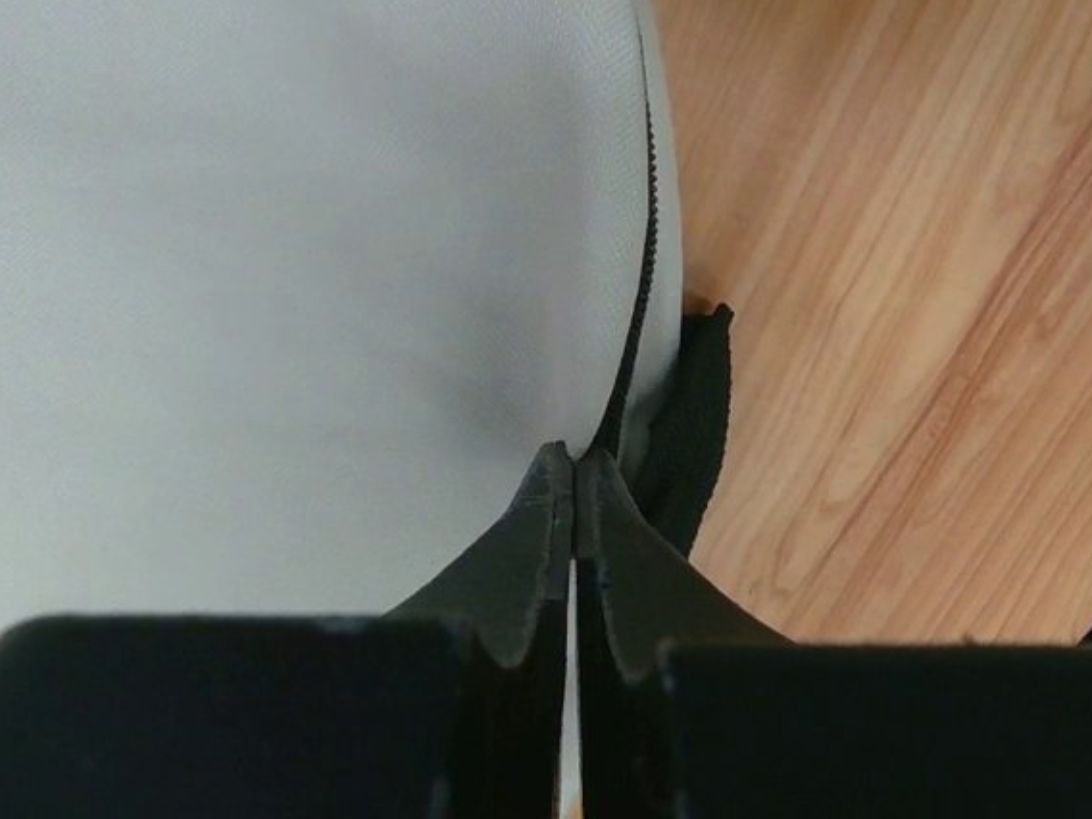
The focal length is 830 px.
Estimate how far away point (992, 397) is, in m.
0.184
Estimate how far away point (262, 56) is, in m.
0.158
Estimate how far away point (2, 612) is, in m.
0.189
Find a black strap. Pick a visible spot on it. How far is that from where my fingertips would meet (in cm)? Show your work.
Where the fingertips would meet: at (574, 463), depth ≈ 14.9 cm
Black strap: at (694, 418), depth ≈ 17.6 cm
Ahead = object depth − fingertip depth = 17.6 − 14.9 = 2.7 cm
Right of the fingertips ≈ 2.5 cm
Down from the fingertips ≈ -0.6 cm
Distance = √(ahead² + right² + down²) = √(2.7² + 2.5² + (-0.6)²) = 3.7 cm
